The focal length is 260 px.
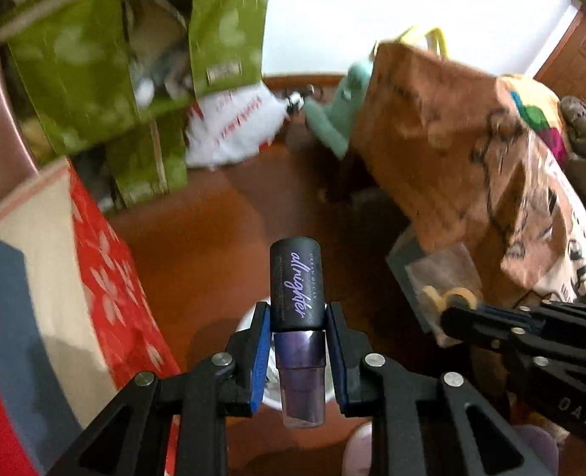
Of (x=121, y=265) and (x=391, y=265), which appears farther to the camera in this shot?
(x=391, y=265)

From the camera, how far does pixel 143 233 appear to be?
1.898 ft

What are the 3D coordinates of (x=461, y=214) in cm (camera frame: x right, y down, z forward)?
(22.5, -3.3, 29.5)

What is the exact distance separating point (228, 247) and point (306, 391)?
0.544m

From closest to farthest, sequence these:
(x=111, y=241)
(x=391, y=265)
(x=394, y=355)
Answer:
(x=111, y=241)
(x=394, y=355)
(x=391, y=265)

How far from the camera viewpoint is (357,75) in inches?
21.08

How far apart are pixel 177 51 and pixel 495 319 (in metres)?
0.473

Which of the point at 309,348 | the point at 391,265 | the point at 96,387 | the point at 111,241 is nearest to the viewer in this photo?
the point at 309,348

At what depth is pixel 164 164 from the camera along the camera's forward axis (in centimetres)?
55.2

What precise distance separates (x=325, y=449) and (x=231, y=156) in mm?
791

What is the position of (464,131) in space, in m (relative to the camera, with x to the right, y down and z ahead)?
(0.253, -0.161, 0.303)

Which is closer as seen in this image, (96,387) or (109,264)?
(96,387)

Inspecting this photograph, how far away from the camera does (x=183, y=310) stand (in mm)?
523

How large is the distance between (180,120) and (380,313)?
0.660m

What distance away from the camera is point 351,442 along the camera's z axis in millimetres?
434

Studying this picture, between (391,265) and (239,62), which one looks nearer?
(239,62)

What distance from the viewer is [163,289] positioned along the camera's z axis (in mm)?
532

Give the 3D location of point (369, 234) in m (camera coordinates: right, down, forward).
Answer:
(0.218, -0.011, 0.718)

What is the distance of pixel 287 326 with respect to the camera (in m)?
0.104

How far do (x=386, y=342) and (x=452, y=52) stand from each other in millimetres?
1631

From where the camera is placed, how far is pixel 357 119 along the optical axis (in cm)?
48.8

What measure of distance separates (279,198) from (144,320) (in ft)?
1.532

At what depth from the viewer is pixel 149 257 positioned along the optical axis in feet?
1.823
